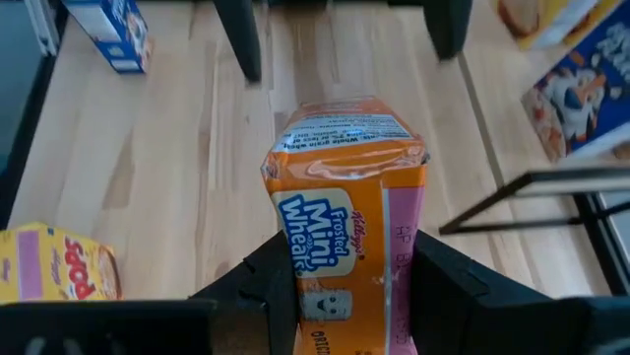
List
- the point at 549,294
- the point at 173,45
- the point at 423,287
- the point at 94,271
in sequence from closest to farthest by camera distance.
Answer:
the point at 423,287
the point at 94,271
the point at 549,294
the point at 173,45

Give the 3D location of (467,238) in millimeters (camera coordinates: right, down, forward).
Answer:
(186, 77, 409)

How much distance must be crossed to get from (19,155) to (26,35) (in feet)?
0.683

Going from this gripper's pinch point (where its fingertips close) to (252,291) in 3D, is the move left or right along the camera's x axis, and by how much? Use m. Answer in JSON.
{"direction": "left", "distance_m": 0.024}

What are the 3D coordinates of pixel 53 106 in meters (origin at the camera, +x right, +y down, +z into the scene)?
(-0.373, -0.099, 0.438)

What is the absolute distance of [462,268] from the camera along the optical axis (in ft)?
0.229

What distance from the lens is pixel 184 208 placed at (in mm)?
398

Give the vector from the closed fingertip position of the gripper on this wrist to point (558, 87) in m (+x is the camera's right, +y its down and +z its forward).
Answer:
(0.190, -0.096, 0.159)

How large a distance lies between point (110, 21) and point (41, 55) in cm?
18.8

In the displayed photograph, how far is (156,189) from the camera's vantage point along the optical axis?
40.4 cm

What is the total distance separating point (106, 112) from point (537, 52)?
1.782 feet

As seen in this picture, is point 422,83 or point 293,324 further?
point 422,83

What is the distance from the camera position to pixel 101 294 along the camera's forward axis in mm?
314

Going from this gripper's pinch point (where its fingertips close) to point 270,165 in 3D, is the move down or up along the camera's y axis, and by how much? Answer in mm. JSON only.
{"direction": "up", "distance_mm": 22}

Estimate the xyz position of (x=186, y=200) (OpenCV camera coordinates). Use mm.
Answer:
(-171, 28, 402)

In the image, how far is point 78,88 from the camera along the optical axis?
0.452 metres

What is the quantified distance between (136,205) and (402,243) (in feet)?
1.322

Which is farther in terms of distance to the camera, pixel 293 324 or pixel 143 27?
pixel 143 27

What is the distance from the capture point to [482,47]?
0.337 metres

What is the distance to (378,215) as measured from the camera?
0.256ft

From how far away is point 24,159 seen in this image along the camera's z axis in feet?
1.329

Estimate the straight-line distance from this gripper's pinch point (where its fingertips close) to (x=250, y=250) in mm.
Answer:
299

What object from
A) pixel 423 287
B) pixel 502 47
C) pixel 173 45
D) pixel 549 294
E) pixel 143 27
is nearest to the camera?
pixel 423 287

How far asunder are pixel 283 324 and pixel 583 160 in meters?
0.335

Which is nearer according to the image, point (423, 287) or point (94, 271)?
point (423, 287)

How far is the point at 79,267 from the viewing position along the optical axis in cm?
29.3

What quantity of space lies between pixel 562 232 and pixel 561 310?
0.484 meters
